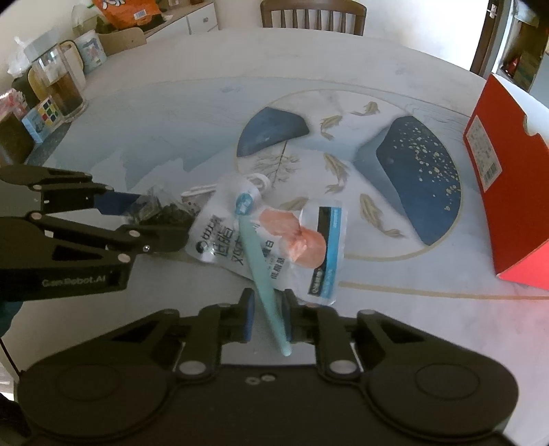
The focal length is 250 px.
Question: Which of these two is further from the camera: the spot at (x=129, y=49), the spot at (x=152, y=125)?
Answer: spot at (x=129, y=49)

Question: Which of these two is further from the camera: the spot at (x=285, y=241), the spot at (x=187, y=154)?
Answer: spot at (x=187, y=154)

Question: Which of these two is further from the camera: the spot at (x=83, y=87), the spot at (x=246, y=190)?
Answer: spot at (x=83, y=87)

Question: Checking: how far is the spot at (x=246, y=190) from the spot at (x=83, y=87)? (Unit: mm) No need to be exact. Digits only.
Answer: 584

